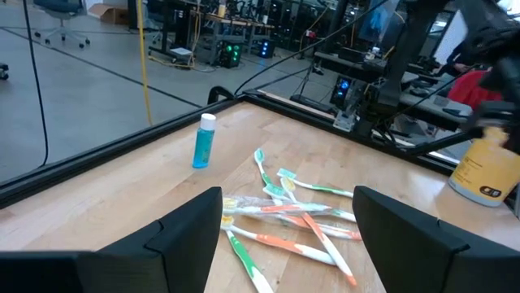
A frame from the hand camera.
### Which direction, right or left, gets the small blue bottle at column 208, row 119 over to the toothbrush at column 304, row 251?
right

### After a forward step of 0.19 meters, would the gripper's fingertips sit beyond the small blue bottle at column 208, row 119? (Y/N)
N

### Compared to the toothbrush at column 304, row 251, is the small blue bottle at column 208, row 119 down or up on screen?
up

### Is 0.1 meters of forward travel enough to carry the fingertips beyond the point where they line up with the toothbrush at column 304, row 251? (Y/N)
N

